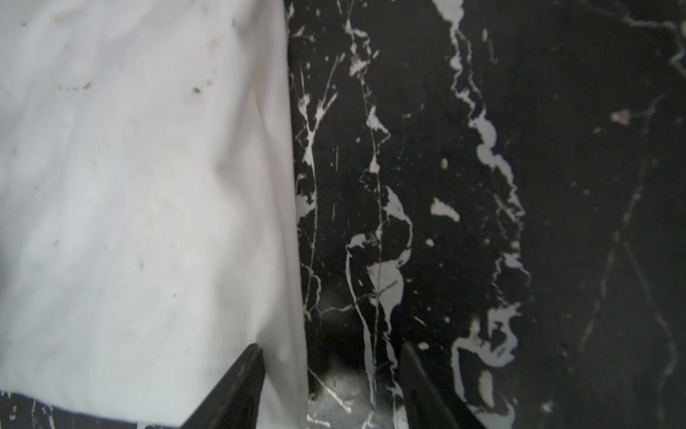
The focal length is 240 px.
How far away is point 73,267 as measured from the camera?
11.2cm

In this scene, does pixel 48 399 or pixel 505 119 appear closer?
pixel 505 119

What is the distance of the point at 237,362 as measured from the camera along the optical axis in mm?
81

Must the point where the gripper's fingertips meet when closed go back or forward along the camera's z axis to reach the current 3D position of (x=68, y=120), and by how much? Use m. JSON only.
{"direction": "forward", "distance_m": 0.019}

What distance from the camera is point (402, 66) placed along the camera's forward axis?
95 millimetres

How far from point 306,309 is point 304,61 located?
0.102 m

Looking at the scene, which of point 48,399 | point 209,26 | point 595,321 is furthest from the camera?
point 48,399

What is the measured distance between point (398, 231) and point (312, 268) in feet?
0.132

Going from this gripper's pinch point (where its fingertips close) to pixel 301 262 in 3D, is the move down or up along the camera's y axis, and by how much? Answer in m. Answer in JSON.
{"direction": "up", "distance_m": 0.032}

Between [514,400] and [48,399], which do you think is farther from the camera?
[48,399]

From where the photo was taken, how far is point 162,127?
98 mm

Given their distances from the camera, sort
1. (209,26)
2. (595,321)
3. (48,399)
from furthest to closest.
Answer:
(48,399), (209,26), (595,321)

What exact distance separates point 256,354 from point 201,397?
4.7cm

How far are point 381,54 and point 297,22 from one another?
1.62 inches

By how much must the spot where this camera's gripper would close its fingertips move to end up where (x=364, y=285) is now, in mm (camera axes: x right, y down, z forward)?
(13, -24, 5)

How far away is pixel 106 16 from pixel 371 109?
129 millimetres

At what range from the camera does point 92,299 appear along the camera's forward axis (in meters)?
0.110

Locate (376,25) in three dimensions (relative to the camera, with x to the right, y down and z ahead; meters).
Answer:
(0.018, -0.073, 0.098)

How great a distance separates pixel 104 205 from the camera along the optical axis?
10.6 centimetres

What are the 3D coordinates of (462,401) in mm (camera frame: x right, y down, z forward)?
(35, 46, 64)

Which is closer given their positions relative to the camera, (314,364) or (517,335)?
(517,335)

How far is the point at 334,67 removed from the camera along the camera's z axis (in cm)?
10.2

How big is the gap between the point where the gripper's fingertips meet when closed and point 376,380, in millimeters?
22

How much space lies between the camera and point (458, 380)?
91 millimetres

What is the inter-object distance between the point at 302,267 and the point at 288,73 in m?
0.081

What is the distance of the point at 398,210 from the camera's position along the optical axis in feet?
0.316

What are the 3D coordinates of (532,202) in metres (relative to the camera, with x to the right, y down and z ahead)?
(0.071, -0.005, 0.085)
